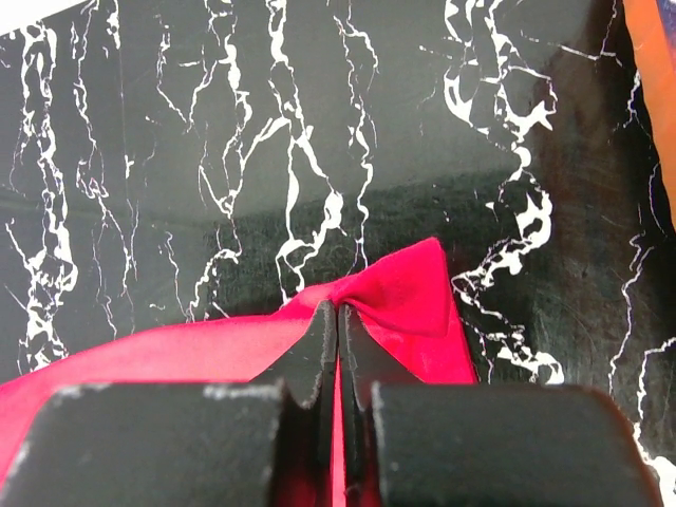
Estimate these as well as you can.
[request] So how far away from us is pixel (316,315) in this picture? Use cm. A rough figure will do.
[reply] About 13 cm from the camera.
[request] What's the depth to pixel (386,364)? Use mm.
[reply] Looks like 89 mm.
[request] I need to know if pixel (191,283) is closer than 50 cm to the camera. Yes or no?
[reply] Yes.
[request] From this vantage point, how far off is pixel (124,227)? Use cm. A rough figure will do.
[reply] The camera is 29 cm from pixel (124,227).
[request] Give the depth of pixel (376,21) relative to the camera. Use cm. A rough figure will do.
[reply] It's about 23 cm away.
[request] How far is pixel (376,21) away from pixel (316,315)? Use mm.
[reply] Around 184 mm.
